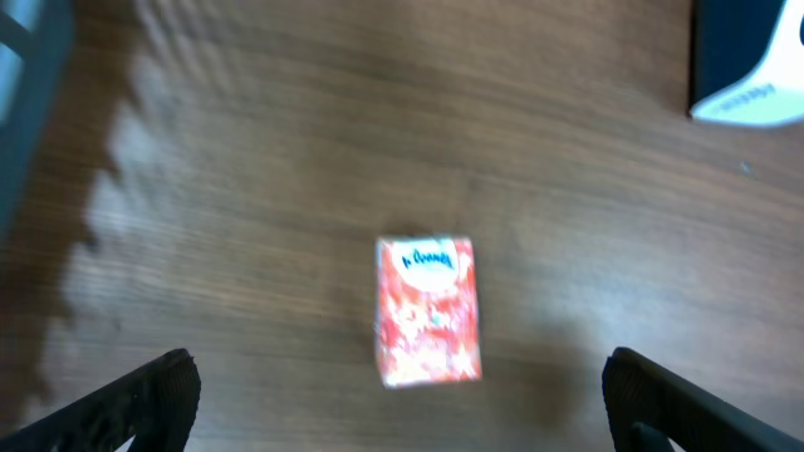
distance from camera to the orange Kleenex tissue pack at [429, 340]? About 21 centimeters.
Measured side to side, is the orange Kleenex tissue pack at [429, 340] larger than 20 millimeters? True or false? True
